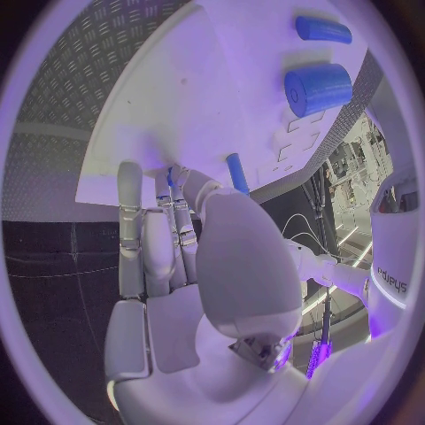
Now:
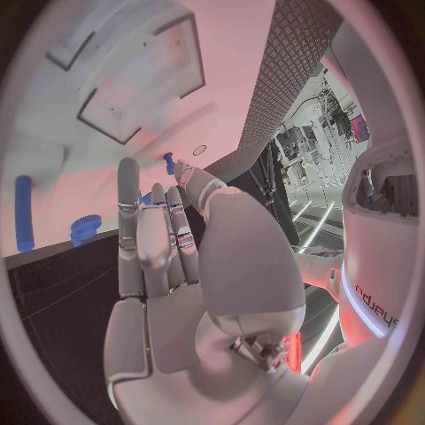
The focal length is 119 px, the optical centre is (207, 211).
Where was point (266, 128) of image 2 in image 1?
[323, 155]
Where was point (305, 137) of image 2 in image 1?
[354, 154]
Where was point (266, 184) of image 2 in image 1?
[317, 199]
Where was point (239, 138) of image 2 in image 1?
[306, 161]
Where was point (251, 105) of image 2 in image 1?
[318, 145]
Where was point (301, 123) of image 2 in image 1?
[350, 139]
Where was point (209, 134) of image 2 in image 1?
[295, 159]
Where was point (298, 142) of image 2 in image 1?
[347, 160]
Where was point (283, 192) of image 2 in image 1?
[330, 211]
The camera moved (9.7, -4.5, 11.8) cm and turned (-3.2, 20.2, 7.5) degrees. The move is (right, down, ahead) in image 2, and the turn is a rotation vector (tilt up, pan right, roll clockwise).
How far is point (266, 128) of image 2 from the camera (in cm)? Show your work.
Same point in image 1: (323, 155)
Lens distortion: too large to triangulate
Depth: about 21.5 cm
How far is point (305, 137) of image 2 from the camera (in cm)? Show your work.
Same point in image 1: (354, 154)
Lens distortion: too large to triangulate
Depth: about 208.7 cm
